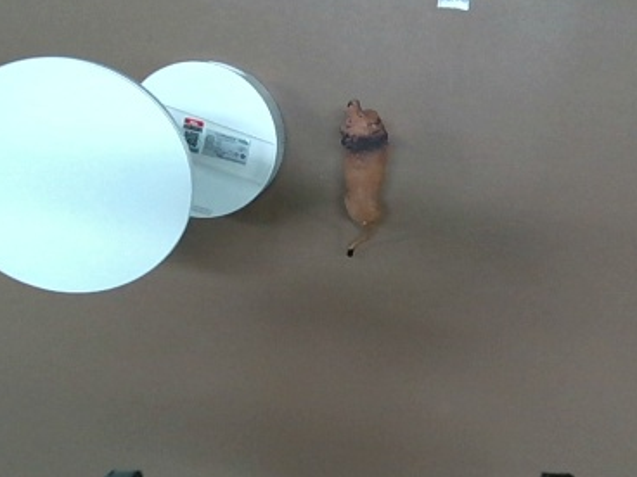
Question: Point [424, 457] or point [456, 101], which one's closer?
Answer: Point [456, 101]

Question: Compare point [352, 49] with point [336, 412]: which one is closer to the camera?
Answer: Point [352, 49]

Question: Is the separation between point [390, 286] and the camera under 9in?
Answer: No

Question: What is the depth value of point [45, 6] (inches)?
Answer: 21.0in

Question: What's the range from the camera to point [497, 170] (inches)?
Answer: 20.7in

